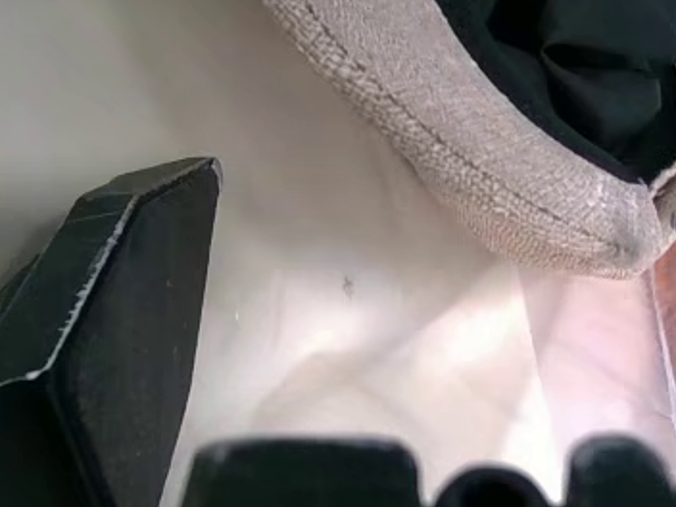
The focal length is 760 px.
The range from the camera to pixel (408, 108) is 0.098 meters.
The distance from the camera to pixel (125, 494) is 0.073 meters.
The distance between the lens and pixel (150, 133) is 0.106 meters.
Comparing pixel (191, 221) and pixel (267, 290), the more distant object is pixel (267, 290).
